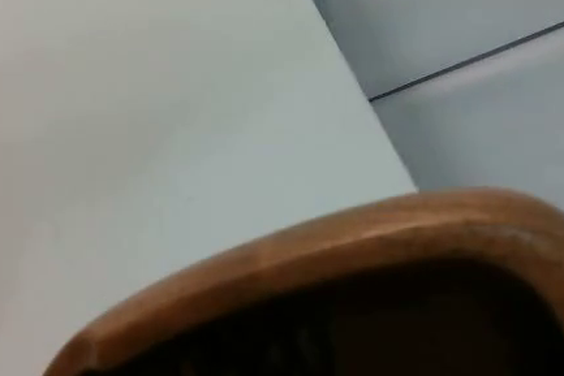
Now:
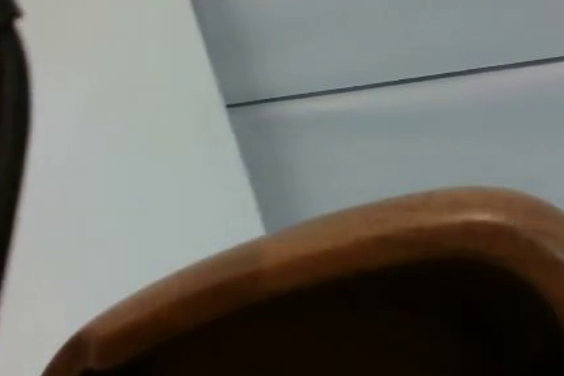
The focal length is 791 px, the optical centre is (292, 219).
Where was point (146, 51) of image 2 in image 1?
[268, 59]
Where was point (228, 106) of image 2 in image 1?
[375, 97]
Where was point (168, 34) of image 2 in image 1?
[289, 36]
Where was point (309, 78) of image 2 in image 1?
[449, 49]
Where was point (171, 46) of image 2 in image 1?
[294, 48]
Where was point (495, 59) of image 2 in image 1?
out of view
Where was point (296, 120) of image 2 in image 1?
[444, 96]
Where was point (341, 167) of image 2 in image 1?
[503, 137]
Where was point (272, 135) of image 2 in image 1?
[424, 117]
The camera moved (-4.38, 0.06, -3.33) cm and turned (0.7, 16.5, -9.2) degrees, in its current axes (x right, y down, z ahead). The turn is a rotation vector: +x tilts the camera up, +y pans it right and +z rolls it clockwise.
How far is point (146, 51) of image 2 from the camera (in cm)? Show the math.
Same point in image 1: (268, 59)
Lens distortion: small
Without the rotation = (268, 59) rotated by (-0.7, -16.5, 9.2) degrees = (60, 41)
Disparity in x = 60 - 146 = -86 px
Pixels from centre = 60 - 292 = -232 px
Depth = (focal length · move right - pixels from centre · move ahead) / disparity = (791 · (-4.38) - (-232) · (-3.33)) / (-86) = (-3464.58 - 772.56) / (-86) = -4237.14 / (-86) = 49.3 cm
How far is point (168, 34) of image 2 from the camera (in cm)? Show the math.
Same point in image 1: (289, 36)
Lens distortion: small
Without the rotation = (289, 36) rotated by (-0.7, -16.5, 9.2) degrees = (86, 23)
Disparity in x = 86 - 168 = -82 px
Pixels from centre = 86 - 292 = -206 px
Depth = (focal length · move right - pixels from centre · move ahead) / disparity = (791 · (-4.38) - (-206) · (-3.33)) / (-82) = (-3464.58 - 685.98) / (-82) = -4150.56 / (-82) = 50.6 cm
